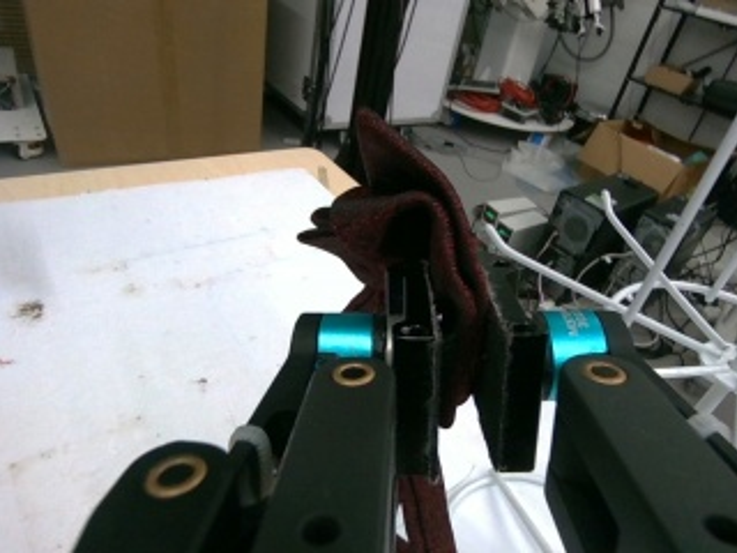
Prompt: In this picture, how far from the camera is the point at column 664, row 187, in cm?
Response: 226.8

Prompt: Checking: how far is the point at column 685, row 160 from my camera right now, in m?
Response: 2.325

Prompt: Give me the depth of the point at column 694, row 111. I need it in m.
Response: 2.643

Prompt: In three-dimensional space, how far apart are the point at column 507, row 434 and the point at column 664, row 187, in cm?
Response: 261.6

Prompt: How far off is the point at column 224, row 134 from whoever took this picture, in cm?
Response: 205.9

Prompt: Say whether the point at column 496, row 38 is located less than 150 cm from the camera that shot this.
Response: No.

